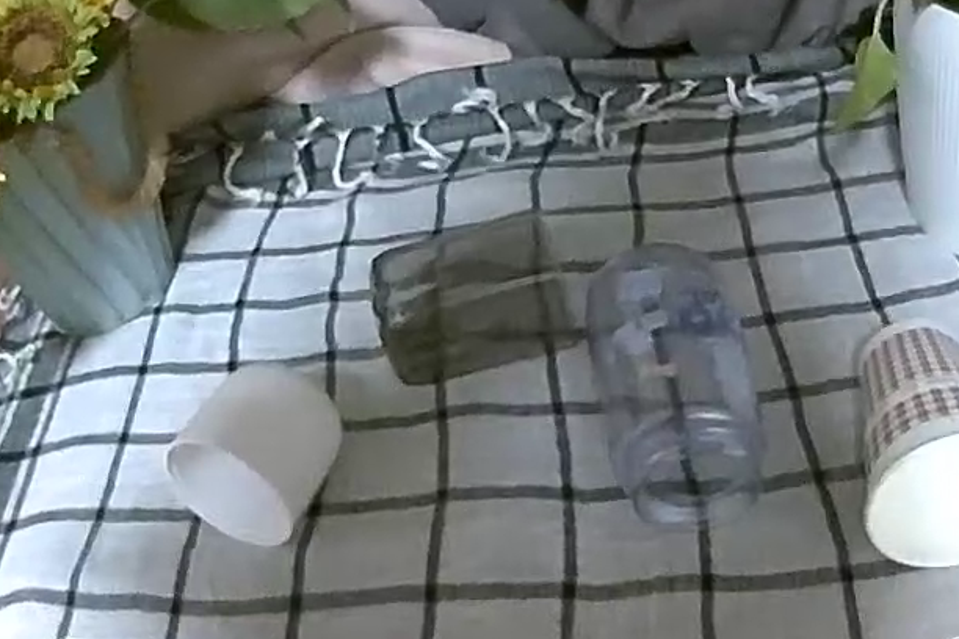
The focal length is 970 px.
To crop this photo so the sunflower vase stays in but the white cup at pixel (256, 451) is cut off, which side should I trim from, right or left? Right
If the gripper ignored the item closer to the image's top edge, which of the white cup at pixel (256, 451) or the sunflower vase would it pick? The white cup
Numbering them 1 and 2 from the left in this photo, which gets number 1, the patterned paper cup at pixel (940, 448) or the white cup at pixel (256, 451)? The white cup
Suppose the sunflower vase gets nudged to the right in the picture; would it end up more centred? Yes
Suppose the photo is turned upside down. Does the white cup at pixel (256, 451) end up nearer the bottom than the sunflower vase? No
